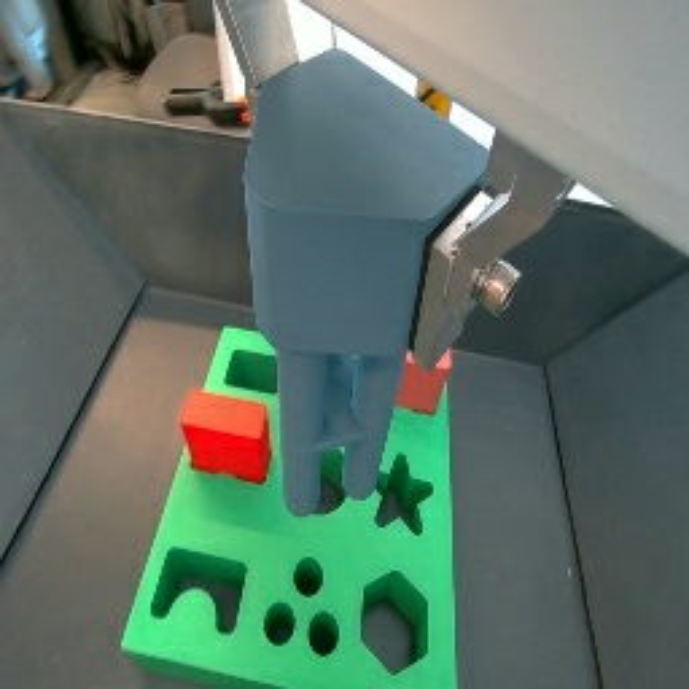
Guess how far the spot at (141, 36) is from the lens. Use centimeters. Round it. 241 centimeters.
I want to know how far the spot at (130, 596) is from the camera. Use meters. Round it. 0.34 meters.
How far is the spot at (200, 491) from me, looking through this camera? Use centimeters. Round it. 34 centimeters.
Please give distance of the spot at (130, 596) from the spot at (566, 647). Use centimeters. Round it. 36 centimeters.
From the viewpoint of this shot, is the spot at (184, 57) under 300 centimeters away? Yes.
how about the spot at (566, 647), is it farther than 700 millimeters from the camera No.
